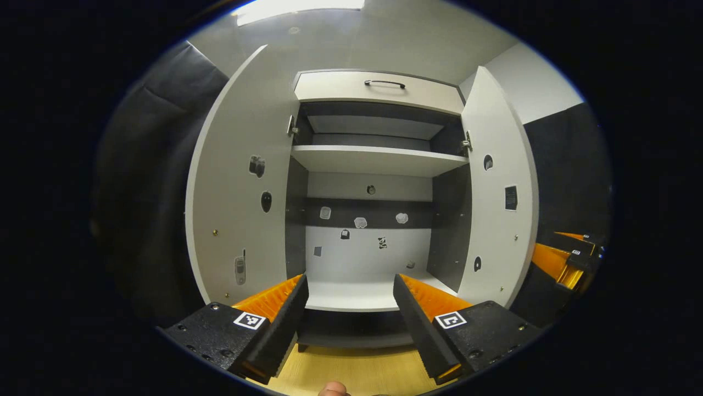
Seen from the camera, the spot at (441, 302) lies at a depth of 3.4 inches.
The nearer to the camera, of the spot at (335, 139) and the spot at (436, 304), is the spot at (436, 304).
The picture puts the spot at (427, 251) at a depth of 24.2 inches.
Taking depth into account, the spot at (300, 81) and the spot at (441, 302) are 24.8 inches apart.
